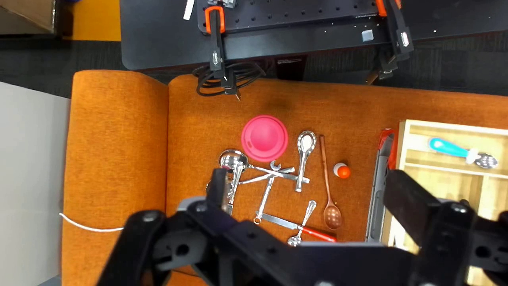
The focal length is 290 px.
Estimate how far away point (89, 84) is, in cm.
69.1
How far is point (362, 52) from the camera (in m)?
1.208
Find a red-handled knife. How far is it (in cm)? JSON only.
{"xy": [286, 223], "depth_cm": 75.0}
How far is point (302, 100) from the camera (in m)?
0.760
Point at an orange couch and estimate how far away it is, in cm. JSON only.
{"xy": [152, 132], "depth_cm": 75.8}
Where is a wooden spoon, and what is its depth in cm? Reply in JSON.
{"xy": [332, 215], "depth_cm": 71.9}
